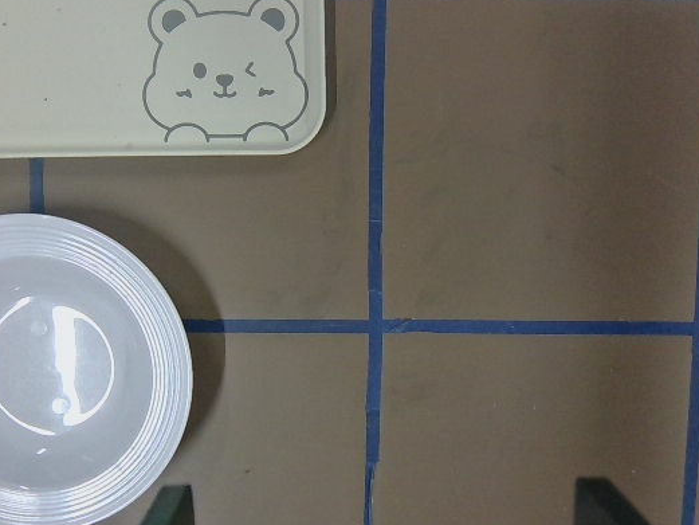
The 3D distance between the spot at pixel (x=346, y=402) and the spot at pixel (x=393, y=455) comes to 0.054 m.
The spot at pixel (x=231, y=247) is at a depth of 0.451 m.
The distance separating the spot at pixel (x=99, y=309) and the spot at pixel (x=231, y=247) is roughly 0.103 m.
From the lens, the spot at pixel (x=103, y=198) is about 0.447 m away.
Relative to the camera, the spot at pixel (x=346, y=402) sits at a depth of 0.462 m.
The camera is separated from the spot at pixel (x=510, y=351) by 0.461 m.
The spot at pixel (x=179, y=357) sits 0.428 m from the camera.
